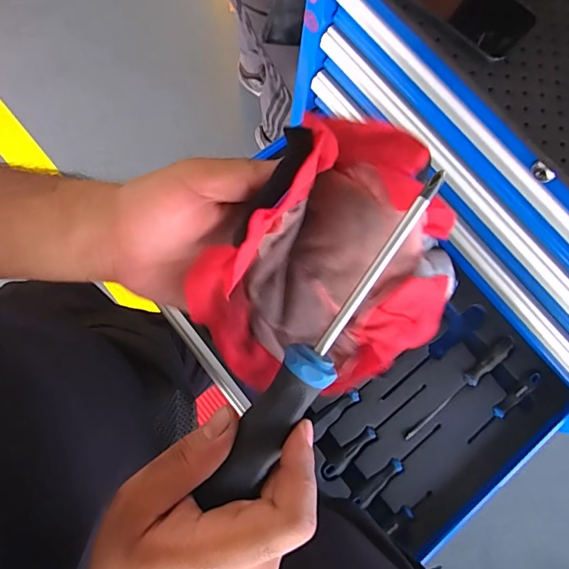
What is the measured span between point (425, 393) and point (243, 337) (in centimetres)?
49.2

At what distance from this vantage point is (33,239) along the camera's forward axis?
10.62 inches

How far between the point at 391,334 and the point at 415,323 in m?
0.015

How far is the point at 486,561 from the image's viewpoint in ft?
4.193

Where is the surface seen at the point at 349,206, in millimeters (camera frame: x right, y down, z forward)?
(34, -41, 237)

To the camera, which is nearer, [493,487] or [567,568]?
[493,487]

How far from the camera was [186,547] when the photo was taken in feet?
0.631

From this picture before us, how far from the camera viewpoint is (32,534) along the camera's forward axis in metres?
0.260

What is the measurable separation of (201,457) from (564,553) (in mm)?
1484

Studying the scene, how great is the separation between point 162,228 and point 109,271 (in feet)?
0.181

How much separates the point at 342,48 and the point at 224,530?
1.914 ft

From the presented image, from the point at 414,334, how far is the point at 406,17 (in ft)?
1.120

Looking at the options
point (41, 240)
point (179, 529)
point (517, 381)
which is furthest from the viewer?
point (517, 381)

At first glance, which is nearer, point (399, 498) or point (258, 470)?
point (258, 470)

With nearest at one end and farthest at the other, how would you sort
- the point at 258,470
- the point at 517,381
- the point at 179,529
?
the point at 179,529
the point at 258,470
the point at 517,381

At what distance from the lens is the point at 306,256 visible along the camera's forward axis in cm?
25.0

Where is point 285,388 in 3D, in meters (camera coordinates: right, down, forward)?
(0.000, 0.049, 0.215)

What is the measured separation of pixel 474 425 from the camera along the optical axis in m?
0.660

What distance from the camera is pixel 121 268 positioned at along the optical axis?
261mm

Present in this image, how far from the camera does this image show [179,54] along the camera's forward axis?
1.866 meters

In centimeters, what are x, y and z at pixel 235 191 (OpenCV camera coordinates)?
(-2.5, -4.8, 23.5)

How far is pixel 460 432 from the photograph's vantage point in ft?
2.145

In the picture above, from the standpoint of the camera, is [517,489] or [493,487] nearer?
[493,487]
